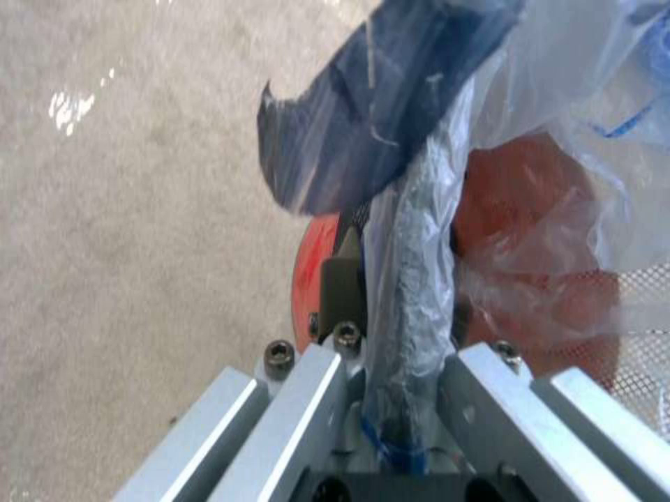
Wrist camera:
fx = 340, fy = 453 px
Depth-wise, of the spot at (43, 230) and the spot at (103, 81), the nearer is the spot at (43, 230).
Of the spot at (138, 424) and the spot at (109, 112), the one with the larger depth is the spot at (109, 112).
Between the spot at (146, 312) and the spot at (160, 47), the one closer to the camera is the spot at (146, 312).
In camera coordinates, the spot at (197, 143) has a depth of 16.7 in.
